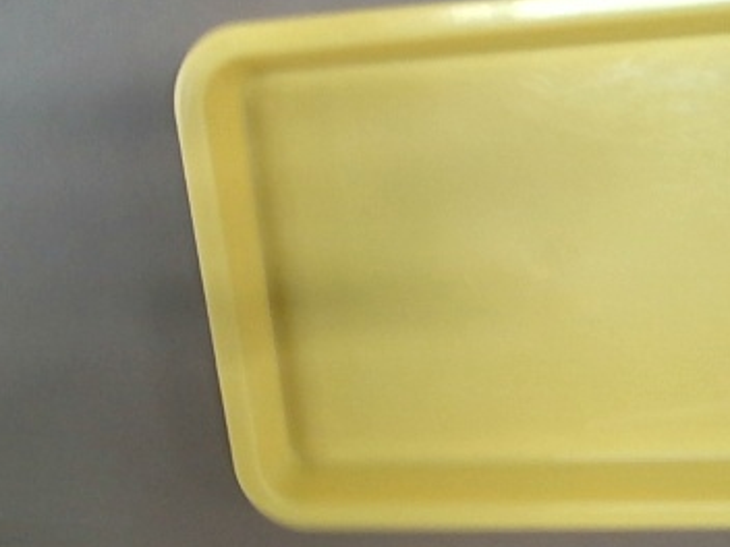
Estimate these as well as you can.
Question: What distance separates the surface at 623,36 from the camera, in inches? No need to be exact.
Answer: Its depth is about 14 inches.

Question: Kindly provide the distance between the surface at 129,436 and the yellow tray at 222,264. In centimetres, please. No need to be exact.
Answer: I get 14 centimetres.

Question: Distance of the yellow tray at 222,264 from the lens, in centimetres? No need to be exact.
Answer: 40 centimetres or so.

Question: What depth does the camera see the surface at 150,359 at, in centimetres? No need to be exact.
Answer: About 45 centimetres from the camera.

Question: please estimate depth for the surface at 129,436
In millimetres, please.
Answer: That's 470 millimetres.

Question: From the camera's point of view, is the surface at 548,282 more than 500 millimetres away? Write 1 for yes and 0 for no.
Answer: 0

